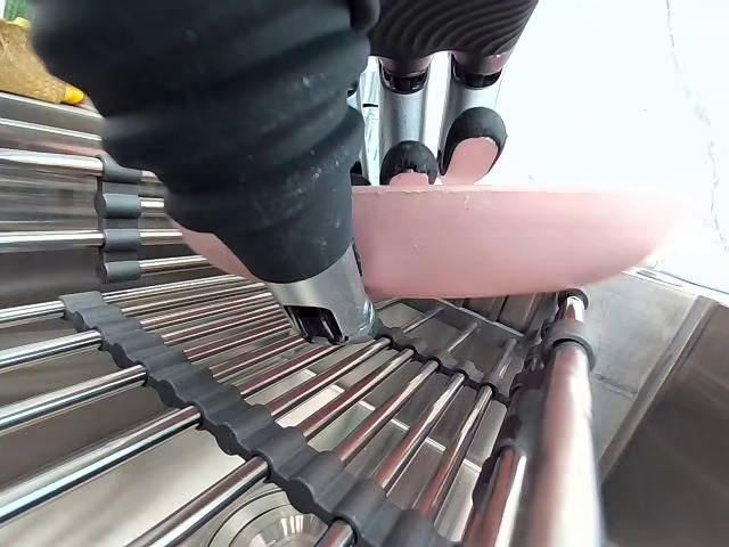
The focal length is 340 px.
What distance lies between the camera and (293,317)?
0.09m

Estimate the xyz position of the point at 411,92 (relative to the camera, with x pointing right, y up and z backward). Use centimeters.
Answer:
(2.0, 6.9, -12.2)

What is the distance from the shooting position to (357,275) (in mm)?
82

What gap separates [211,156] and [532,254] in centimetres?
7.6

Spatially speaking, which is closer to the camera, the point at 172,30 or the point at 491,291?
the point at 172,30

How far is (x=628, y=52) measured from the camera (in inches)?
13.35

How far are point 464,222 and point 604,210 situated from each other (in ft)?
0.10

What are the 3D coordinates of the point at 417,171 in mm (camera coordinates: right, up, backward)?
(25, 46, -136)

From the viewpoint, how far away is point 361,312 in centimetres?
9.0

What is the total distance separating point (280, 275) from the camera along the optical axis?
2.59 inches

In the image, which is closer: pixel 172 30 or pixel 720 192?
pixel 172 30

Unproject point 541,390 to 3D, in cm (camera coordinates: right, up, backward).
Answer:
(4.0, -2.2, -7.4)

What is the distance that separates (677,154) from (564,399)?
1.301ft

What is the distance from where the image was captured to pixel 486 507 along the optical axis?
0.178 feet

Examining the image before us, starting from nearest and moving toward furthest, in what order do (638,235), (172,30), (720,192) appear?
1. (172,30)
2. (638,235)
3. (720,192)

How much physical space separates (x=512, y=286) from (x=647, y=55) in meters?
0.41

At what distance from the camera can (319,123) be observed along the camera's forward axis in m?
0.05

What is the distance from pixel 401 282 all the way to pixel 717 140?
1.331 feet

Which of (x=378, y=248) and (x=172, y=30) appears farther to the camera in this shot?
(x=378, y=248)

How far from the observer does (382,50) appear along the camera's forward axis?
73mm

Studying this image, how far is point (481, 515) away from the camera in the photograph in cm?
5.5

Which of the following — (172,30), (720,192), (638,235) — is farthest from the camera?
(720,192)
